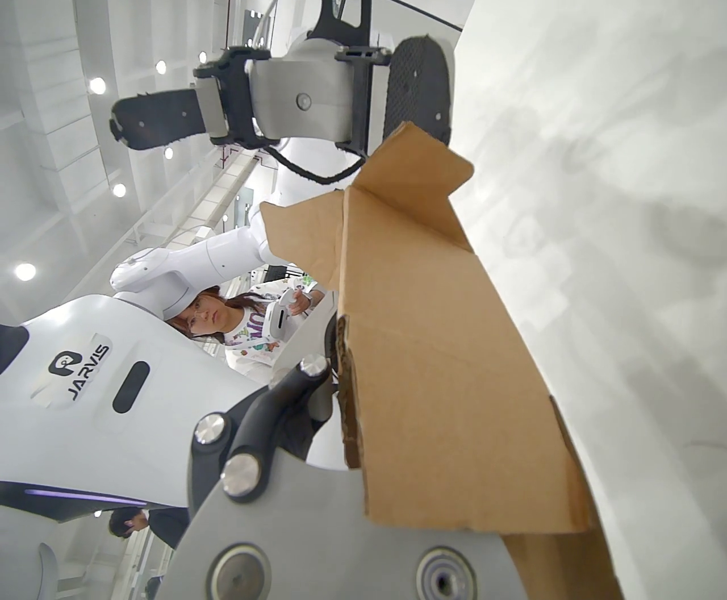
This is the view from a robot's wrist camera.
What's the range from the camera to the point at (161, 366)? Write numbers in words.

three hundred sixty-eight millimetres

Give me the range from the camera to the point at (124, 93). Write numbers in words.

three thousand seven hundred twelve millimetres

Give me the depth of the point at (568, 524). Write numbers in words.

sixty-two millimetres

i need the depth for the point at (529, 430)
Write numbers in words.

seventy-nine millimetres

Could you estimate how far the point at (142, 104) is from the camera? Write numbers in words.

one hundred eight millimetres

